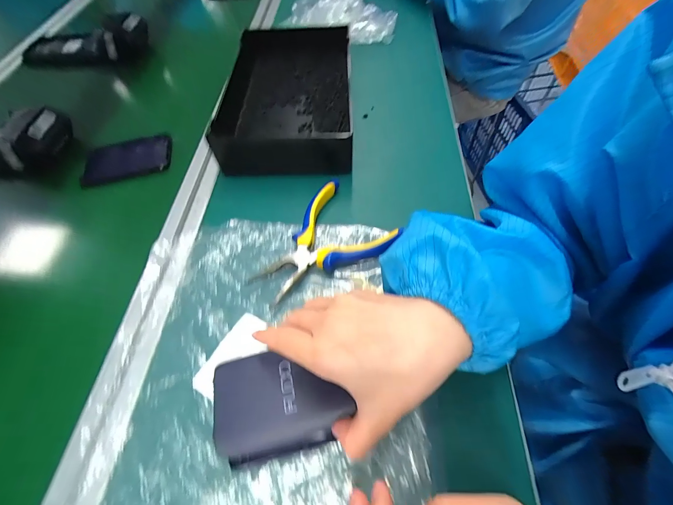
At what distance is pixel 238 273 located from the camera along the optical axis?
312mm

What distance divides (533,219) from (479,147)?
108.8cm

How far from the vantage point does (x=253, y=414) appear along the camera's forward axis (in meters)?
0.234

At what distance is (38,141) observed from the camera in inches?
15.78

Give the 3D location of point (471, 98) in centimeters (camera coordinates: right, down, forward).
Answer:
(34.5, -39.5, 81.5)

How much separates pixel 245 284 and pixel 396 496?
20.6 cm

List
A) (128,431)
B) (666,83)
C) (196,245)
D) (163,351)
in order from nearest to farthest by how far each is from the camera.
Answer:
(666,83), (128,431), (163,351), (196,245)

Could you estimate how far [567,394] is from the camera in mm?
318

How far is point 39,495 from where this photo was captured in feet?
1.915

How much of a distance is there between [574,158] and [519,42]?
2.120 ft

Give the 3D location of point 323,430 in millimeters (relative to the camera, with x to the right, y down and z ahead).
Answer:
(-10, 131, 233)

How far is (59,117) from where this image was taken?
424mm

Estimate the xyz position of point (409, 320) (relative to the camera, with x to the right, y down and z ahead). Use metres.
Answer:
(0.045, 0.042, 0.198)

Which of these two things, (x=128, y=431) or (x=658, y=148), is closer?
(x=658, y=148)

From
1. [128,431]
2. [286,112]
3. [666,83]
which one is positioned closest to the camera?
[666,83]

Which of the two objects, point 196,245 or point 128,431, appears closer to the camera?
point 128,431

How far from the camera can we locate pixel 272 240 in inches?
13.23

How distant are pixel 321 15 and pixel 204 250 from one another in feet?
1.738

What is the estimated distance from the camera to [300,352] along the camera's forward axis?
205 millimetres

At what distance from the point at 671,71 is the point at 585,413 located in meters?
0.297

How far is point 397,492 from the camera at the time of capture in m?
0.220

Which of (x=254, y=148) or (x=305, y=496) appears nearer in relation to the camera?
(x=305, y=496)

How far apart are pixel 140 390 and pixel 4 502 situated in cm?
60.1
